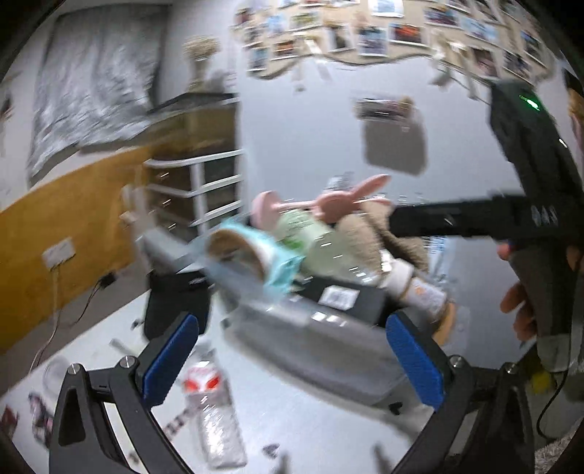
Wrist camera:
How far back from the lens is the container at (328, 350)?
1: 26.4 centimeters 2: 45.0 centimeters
1
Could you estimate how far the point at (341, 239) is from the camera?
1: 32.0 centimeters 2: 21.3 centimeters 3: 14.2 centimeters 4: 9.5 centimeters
1
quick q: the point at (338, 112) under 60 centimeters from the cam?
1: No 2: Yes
2
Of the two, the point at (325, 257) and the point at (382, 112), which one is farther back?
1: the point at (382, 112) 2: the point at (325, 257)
1
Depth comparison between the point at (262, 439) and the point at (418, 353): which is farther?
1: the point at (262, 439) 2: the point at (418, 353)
1
